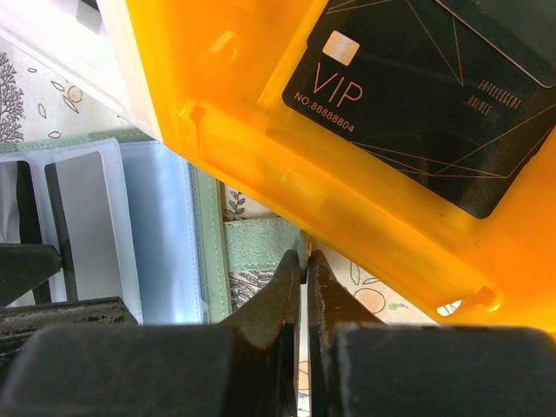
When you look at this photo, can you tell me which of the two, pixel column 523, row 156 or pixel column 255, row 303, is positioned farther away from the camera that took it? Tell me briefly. Pixel column 523, row 156, it's more distant.
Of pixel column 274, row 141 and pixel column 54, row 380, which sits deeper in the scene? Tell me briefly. Pixel column 274, row 141 is farther.
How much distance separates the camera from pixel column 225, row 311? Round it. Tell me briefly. Pixel column 225, row 311 sits about 0.16m away.
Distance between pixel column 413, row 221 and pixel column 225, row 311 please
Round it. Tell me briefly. Roughly 0.09m in a straight line.
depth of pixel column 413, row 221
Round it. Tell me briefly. Close to 0.10m.
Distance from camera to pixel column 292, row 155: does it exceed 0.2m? No
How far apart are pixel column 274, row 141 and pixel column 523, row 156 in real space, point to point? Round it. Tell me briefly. Just about 0.08m.
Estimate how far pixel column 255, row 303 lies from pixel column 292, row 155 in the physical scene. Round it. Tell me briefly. Best guess: 0.04m.
